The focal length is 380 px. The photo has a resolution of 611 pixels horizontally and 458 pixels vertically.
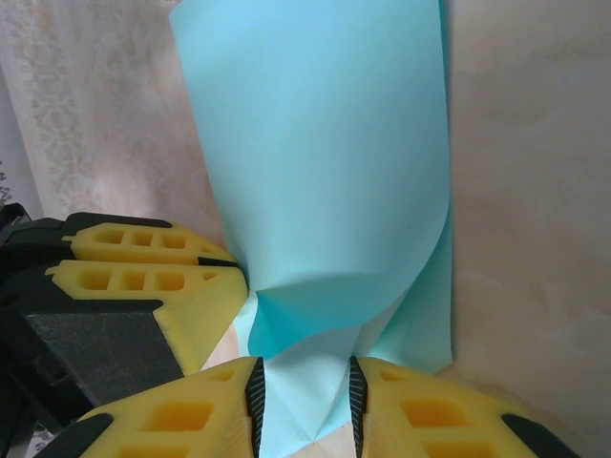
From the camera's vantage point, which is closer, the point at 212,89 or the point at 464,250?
the point at 464,250

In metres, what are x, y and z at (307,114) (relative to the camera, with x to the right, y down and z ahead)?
(0.001, -0.033, 0.104)

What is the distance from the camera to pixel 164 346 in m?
0.122

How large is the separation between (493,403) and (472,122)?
52 mm

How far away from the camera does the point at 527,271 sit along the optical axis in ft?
0.230

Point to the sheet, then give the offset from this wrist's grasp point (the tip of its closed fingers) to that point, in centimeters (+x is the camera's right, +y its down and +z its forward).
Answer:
(315, 162), offset (0.2, -5.5, 1.3)

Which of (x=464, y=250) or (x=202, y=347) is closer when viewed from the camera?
(x=464, y=250)

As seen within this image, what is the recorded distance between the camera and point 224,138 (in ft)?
0.458

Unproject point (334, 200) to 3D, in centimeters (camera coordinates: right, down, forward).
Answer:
(0.8, -0.9, 10.4)

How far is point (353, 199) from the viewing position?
99 mm

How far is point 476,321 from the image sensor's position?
0.080m

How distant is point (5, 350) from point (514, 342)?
0.141 meters

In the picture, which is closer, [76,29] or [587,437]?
[587,437]

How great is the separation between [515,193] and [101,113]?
26.2 centimetres

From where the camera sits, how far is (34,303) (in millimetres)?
108

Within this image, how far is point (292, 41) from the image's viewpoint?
101 mm

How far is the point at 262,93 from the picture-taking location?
11.7 centimetres

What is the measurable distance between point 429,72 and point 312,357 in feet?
0.297
